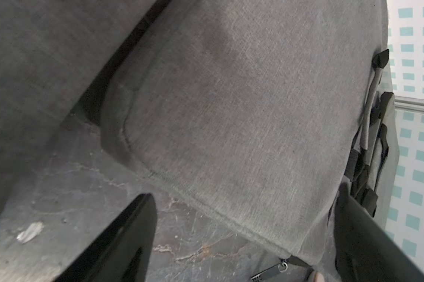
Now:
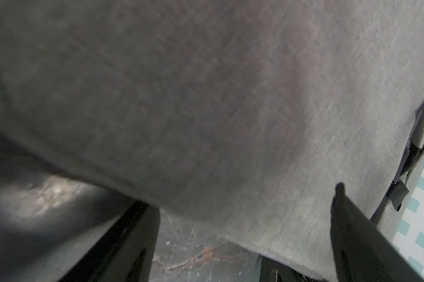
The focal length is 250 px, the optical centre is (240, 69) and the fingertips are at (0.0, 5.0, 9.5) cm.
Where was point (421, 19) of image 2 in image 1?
[336, 57]
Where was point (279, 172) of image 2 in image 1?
[246, 172]
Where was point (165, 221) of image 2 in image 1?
[171, 219]
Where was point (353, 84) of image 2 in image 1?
[289, 111]
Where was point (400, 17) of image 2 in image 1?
[316, 62]
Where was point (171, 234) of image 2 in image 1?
[178, 229]
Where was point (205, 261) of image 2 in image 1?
[204, 257]
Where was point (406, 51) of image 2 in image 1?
[331, 80]
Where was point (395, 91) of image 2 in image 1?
[330, 109]
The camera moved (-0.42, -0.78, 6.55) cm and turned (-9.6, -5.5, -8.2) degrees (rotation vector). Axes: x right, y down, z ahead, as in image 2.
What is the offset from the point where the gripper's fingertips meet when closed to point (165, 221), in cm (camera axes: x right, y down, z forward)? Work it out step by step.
Match in image 1: (171, 219)
Lens distortion: small
Without the rotation = (171, 219) rotated by (9.6, 5.5, 8.2) degrees = (185, 156)
Shift in y = 156 − 221 = -65 px
Pixels from centre = 156 − 69 = 87 px
Depth = (focal length × move down − pixels from centre × move ahead) ÷ shift = (250 × (-0.78) − 87 × 6.55) ÷ (-65) = (-195 − 569.85) ÷ (-65) = -764.85 ÷ (-65) = 11.8 cm
Right of the camera ≈ -3.6 cm
Down from the camera ≈ 6.8 cm
Offset = (right, down, depth) − fingertips = (-3.6, 6.8, 11.8) − (0.0, 5.0, 9.5) = (-3.6, 1.8, 2.3) cm
Between the fingers? no
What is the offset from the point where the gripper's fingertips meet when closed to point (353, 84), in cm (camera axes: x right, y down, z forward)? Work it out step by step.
Match in image 1: (289, 111)
Lens distortion: small
Without the rotation = (289, 111) rotated by (9.6, 5.5, 8.2) degrees = (310, 78)
Shift in x = 310 − 353 = -43 px
Pixels from centre = 310 − 240 = 70 px
Depth = (focal length × move right − pixels from centre × move ahead) ÷ shift = (250 × (-0.42) − 70 × 6.55) ÷ (-43) = (-105 − 458.5) ÷ (-43) = -563.5 ÷ (-43) = 13.1 cm
Right of the camera = (x − centre x) × depth ÷ focal length = (353 − 240) × 13.1 ÷ 250 = 5.9 cm
Down from the camera = (y − centre y) × depth ÷ focal length = (84 − 69) × 13.1 ÷ 250 = 0.8 cm
Offset = (right, down, depth) − fingertips = (5.9, 0.8, 13.1) − (0.0, 5.0, 9.5) = (5.9, -4.2, 3.6) cm
Between the fingers? no
